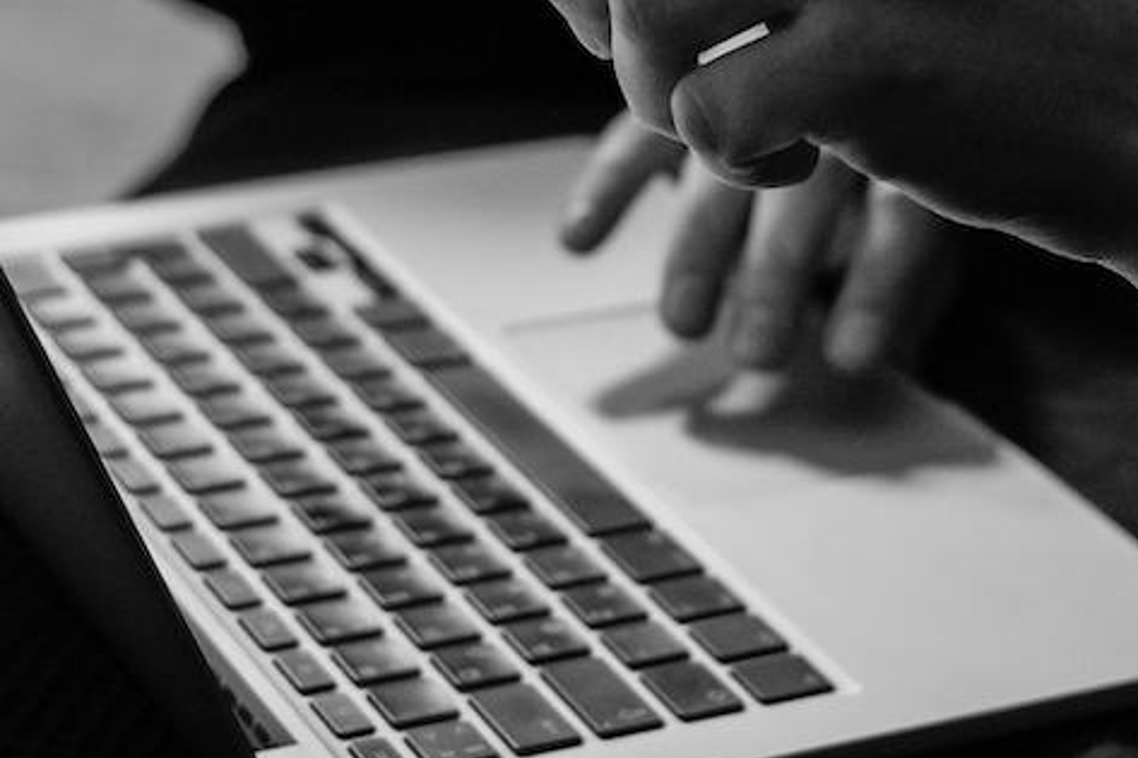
- Any idea how far the spot at 732,571 is from the laptop trackpad located at 732,415? (Unit: millimeters) Just the number.
= 84
- How far is the keyboard key located at 602,699 away from the spot at 1006,147? (Unit: millimeters) Just the number.
= 139
- I want to know how far the laptop trackpad is from the camera. (Unit: millimeters) Just the number.
= 869
